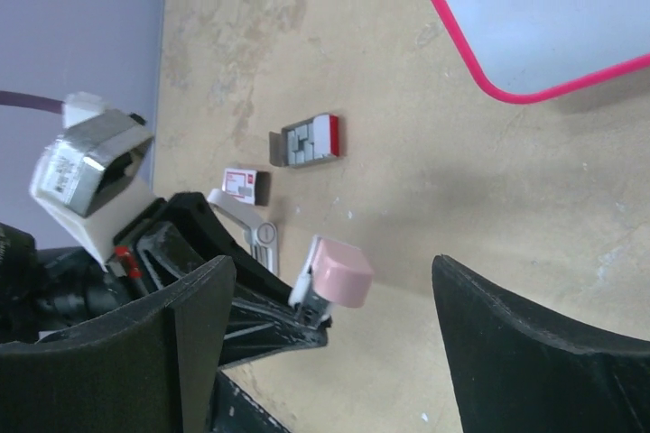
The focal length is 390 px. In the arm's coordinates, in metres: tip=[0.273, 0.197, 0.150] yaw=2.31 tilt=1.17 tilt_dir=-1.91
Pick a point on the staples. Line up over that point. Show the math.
Staples: pixel (303, 146)
Going straight down, the gripper lands at: (500, 254)
Error right in the image ≈ -0.178 m
Error up in the image ≈ 0.097 m
Image right, in the arm's axes = (cos(yaw), sin(yaw)) = (cos(2.31), sin(2.31)) = (-0.674, 0.739)
Image up, in the arm's axes = (-sin(yaw), cos(yaw)) = (-0.739, -0.674)
Move = error right * image right + error up * image up = -0.178 * (-0.674, 0.739) + 0.097 * (-0.739, -0.674) = (0.048, -0.197) m
Target = tip + move = (0.273, 0.197) + (0.048, -0.197) = (0.321, 0.000) m
Length of the move = sqrt(0.048^2 + (-0.197)^2) = 0.203 m
Lined up before moving (within 0.02 m)? 0.203 >= 0.02, so no
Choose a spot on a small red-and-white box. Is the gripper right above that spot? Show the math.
Small red-and-white box: pixel (240, 183)
Going straight down, the gripper lands at: (500, 254)
Error right in the image ≈ -0.279 m
Error up in the image ≈ 0.073 m
Image right, in the arm's axes = (cos(yaw), sin(yaw)) = (cos(2.31), sin(2.31)) = (-0.674, 0.739)
Image up, in the arm's axes = (-sin(yaw), cos(yaw)) = (-0.739, -0.674)
Move = error right * image right + error up * image up = -0.279 * (-0.674, 0.739) + 0.073 * (-0.739, -0.674) = (0.134, -0.255) m
Target = tip + move = (0.273, 0.197) + (0.134, -0.255) = (0.407, -0.058) m
Length of the move = sqrt(0.134^2 + (-0.255)^2) = 0.288 m
Lined up (within 0.02 m)? 0.288 >= 0.02, so no
